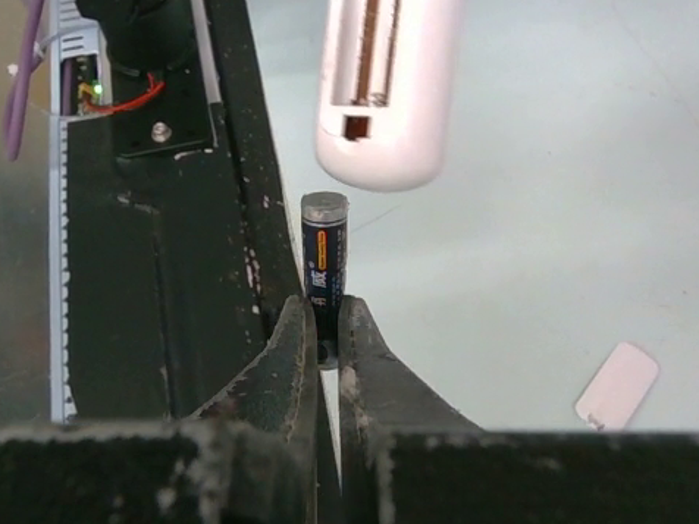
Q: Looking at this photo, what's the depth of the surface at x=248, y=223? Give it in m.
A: 0.431 m.
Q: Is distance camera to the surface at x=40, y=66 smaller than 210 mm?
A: No.
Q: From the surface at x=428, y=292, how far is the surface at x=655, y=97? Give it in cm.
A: It's about 24.5 cm.
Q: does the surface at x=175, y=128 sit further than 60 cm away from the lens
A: No.
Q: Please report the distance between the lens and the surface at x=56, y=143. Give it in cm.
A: Estimated at 45.6 cm.
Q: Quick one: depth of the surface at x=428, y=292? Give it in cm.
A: 40.4 cm or so.
